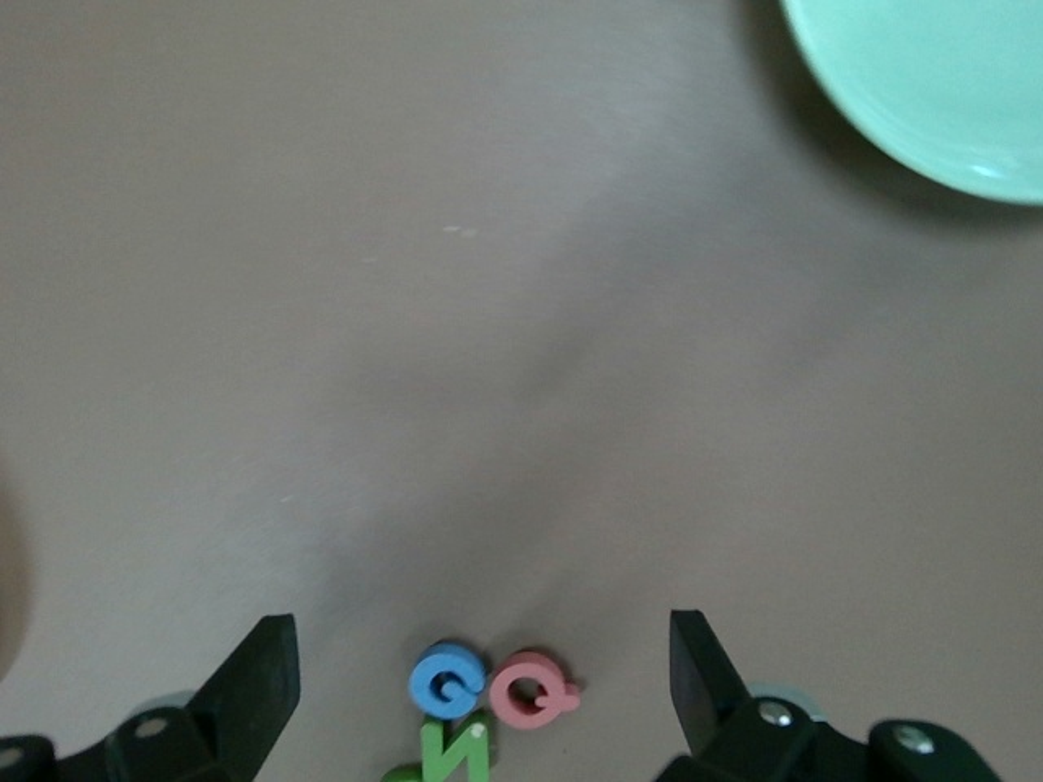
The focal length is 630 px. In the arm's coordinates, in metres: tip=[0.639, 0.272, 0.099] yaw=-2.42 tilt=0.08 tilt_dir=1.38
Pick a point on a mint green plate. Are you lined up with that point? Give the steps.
Mint green plate: pixel (936, 77)
Spot straight below the gripper: (513, 495)
Error right in the image: about 0.156 m
Error up in the image: about 0.160 m
Image right, in the arm's axes = (cos(yaw), sin(yaw)) = (cos(-2.42), sin(-2.42)) = (-0.751, -0.661)
Image up, in the arm's axes = (-sin(yaw), cos(yaw)) = (0.661, -0.751)
Move = error right * image right + error up * image up = 0.156 * (-0.751, -0.661) + 0.160 * (0.661, -0.751) = (-0.011, -0.223) m
Target = tip + move = (0.639, 0.272) + (-0.011, -0.223) = (0.628, 0.049) m
Length of the move = sqrt((-0.011)^2 + (-0.223)^2) = 0.223 m
Lined up (within 0.02 m)? 0.223 >= 0.02, so no
